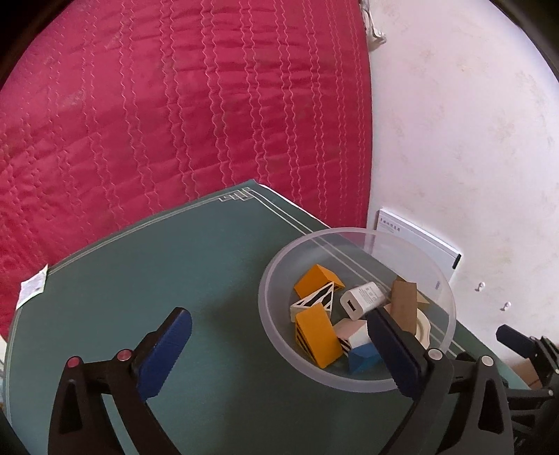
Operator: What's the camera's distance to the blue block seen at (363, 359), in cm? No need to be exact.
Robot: 15
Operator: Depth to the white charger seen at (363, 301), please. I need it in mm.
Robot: 197
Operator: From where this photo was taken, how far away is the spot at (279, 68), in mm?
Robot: 427
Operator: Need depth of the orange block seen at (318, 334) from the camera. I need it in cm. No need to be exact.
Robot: 18
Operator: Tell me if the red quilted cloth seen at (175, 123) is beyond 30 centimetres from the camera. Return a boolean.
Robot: True
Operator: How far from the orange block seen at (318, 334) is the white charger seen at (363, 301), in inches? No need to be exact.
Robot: 2
